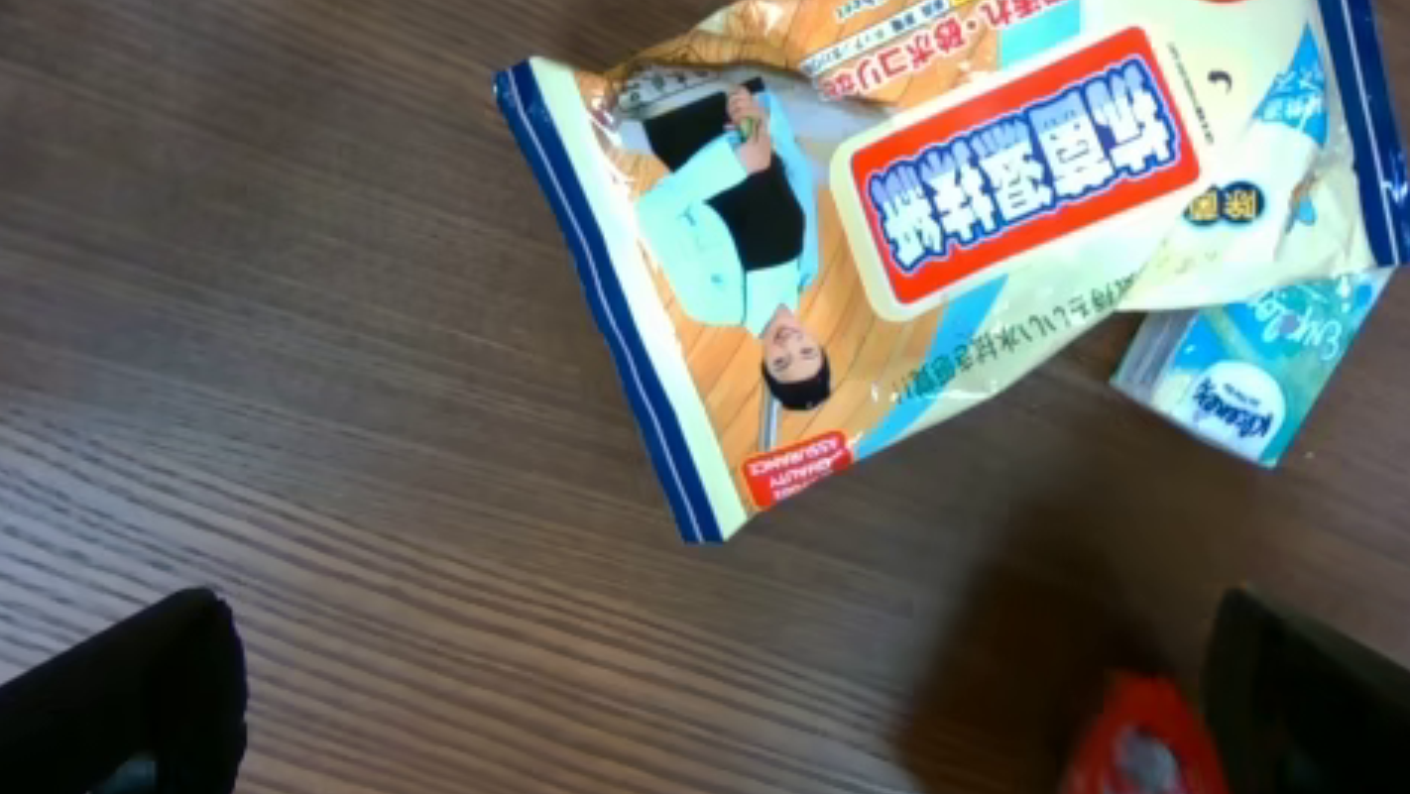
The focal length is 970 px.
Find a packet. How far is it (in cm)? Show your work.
Location: (1030, 129)
Edge pixels: (596, 311), (1369, 11)
Apparent span = √((1369 - 596)² + (311 - 11)²) = 829 px
Real span ≈ 21.7 cm
Distance = focal length · real span / apparent span = 970 · 21.7 / 829 = 25.4 cm
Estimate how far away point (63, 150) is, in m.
0.24
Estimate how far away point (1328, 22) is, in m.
0.25
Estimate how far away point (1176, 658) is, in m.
0.34
